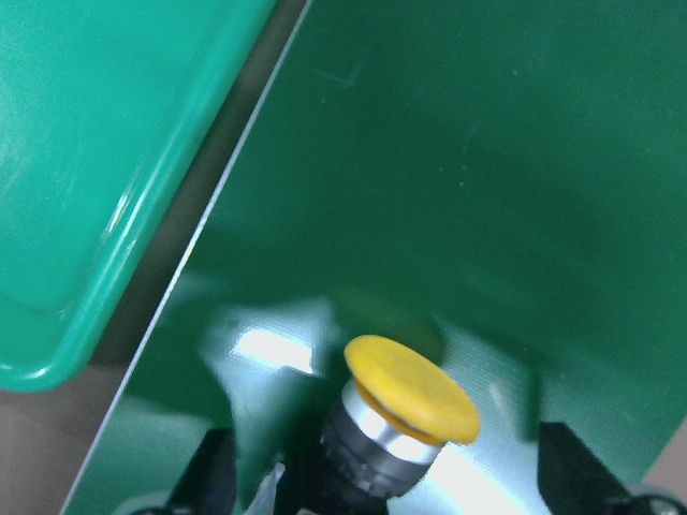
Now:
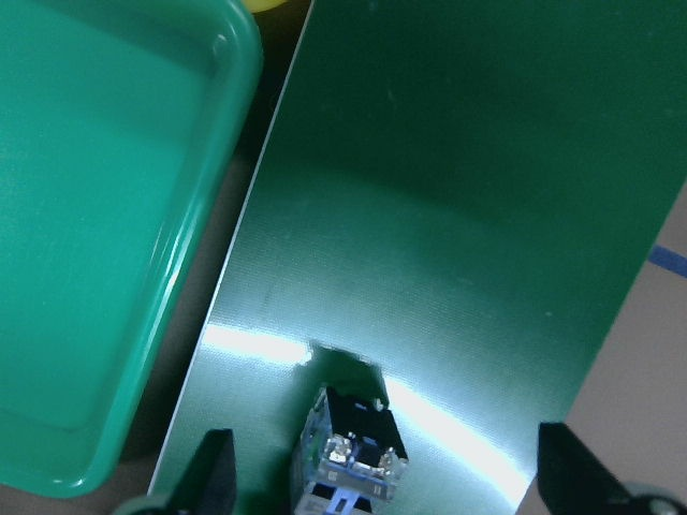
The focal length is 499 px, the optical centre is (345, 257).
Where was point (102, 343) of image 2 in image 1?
[99, 198]
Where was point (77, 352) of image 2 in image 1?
[65, 205]
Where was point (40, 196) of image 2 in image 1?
out of view
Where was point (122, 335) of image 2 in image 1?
[127, 189]
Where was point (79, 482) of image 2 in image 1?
[39, 373]
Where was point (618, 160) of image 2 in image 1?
out of view
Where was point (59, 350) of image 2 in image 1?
[42, 198]
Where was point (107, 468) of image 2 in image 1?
[79, 358]
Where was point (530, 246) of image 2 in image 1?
out of view
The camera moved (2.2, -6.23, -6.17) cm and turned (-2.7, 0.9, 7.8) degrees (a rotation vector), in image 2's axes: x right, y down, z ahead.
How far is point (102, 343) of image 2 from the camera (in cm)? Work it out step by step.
Same point in image 1: (99, 198)
Lens distortion: small
Corrected for the turn = (99, 198) rotated by (2.7, -0.9, -7.8) degrees = (80, 209)
Shift in y = 209 - 343 = -134 px
Pixels from centre = 209 - 257 = -48 px
Depth = (focal length · move down - pixels from centre · move ahead) / shift = (499 · (-6.23) - (-48) · (-6.17)) / (-134) = (-3108.77 - 296.16) / (-134) = -3404.93 / (-134) = 25.4 cm
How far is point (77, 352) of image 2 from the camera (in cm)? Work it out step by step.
Same point in image 1: (65, 205)
Lens distortion: small
Corrected for the turn = (65, 205) rotated by (2.7, -0.9, -7.8) degrees = (47, 220)
Shift in y = 220 - 352 = -132 px
Pixels from centre = 220 - 257 = -37 px
Depth = (focal length · move down - pixels from centre · move ahead) / shift = (499 · (-6.23) - (-37) · (-6.17)) / (-132) = (-3108.77 - 228.29) / (-132) = -3337.06 / (-132) = 25.3 cm
